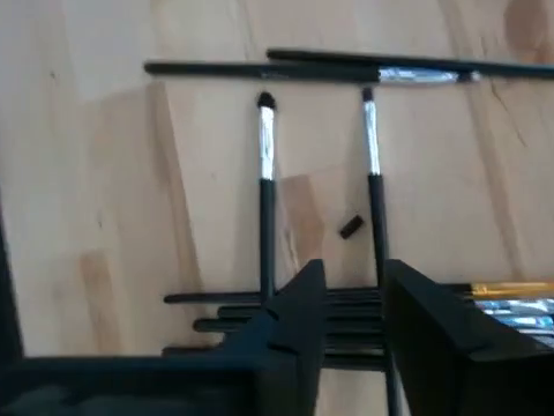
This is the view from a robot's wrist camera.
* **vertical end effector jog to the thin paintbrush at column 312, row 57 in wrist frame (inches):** up by 2.3
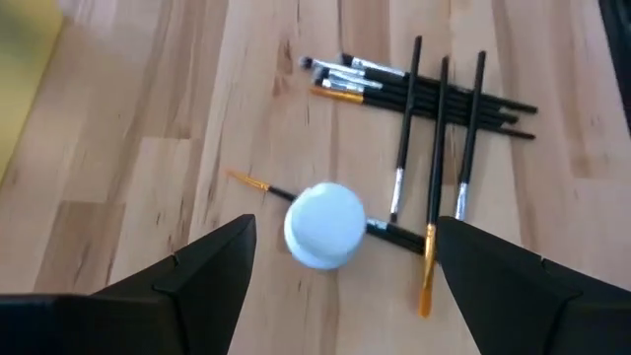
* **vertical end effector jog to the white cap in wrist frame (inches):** up by 0.2
